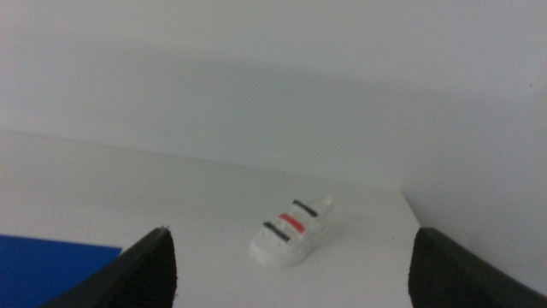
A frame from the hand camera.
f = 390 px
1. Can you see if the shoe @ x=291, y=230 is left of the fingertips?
nope
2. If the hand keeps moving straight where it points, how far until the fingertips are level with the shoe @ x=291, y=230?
about 28.1 centimeters
